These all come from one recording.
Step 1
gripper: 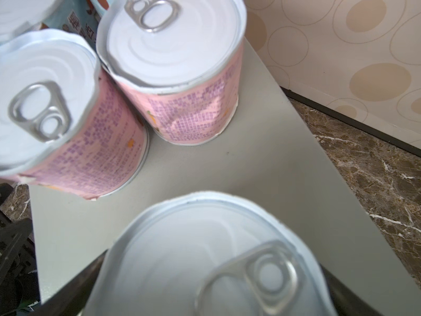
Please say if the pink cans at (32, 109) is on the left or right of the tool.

left

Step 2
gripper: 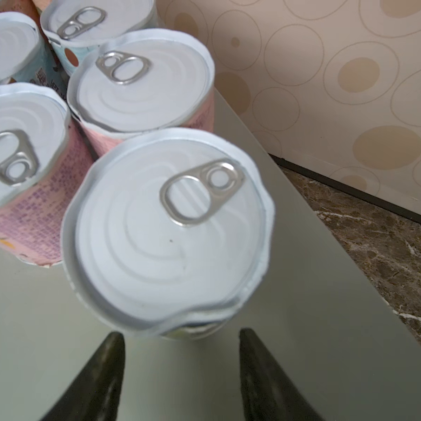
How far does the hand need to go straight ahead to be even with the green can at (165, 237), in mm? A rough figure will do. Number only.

7

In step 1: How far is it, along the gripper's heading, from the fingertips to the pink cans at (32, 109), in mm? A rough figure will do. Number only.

21

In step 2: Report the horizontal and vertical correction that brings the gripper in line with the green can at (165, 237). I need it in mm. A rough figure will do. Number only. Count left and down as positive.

(+4, -42)

